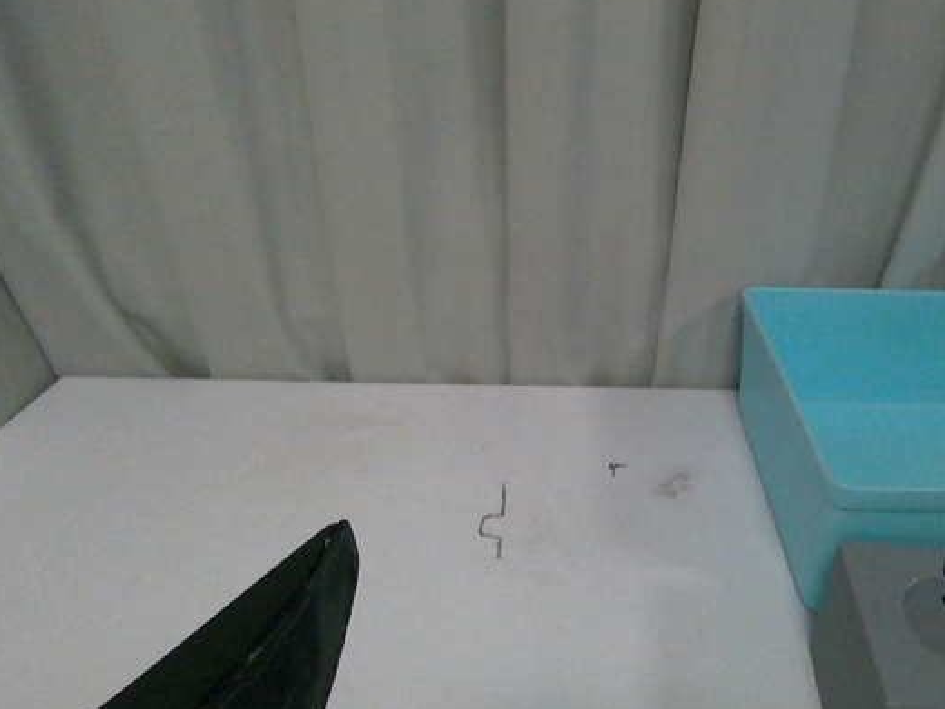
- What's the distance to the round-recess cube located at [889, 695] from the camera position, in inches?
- 10.9 inches
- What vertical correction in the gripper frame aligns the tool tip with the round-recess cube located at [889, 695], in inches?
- down by 6.9 inches
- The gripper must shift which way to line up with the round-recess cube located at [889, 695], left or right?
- right
